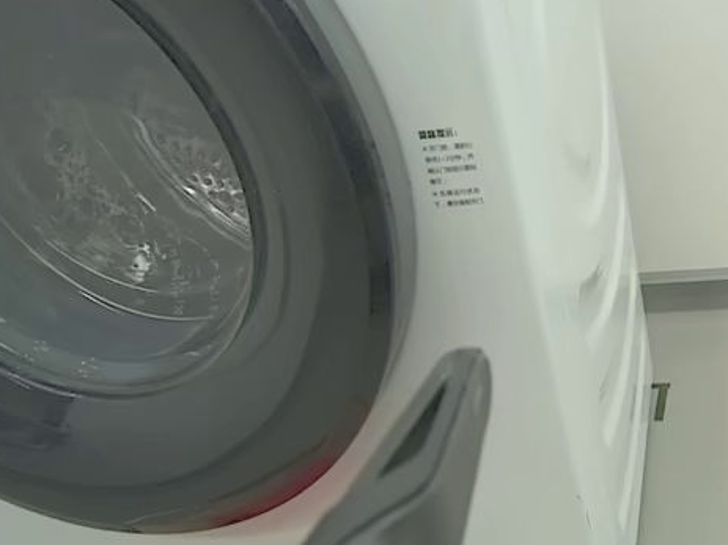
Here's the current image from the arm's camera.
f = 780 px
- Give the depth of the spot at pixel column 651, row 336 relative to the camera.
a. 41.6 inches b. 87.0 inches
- a. 41.6 inches
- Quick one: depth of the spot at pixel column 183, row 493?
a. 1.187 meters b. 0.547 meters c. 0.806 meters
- b. 0.547 meters
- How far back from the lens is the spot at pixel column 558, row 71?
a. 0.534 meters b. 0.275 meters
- a. 0.534 meters
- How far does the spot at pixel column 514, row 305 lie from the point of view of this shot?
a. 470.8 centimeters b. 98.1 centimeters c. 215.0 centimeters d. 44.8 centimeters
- d. 44.8 centimeters
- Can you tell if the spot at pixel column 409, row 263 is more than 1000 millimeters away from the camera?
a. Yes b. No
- b. No
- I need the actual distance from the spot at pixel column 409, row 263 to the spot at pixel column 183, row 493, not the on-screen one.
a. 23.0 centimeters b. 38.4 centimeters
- a. 23.0 centimeters
